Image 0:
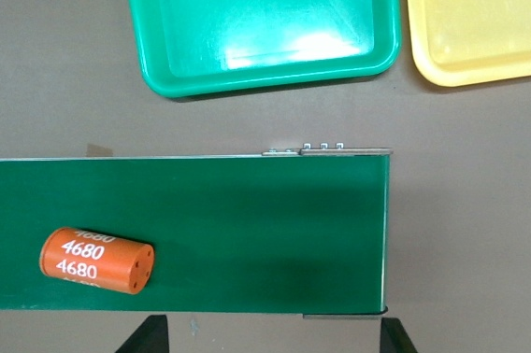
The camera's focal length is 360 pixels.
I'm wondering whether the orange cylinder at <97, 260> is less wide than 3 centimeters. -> No
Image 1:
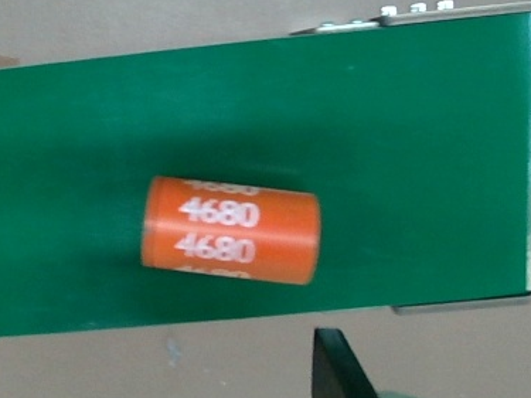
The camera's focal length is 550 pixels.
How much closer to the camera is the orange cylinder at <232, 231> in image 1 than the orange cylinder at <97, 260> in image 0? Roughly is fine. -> 6 centimeters
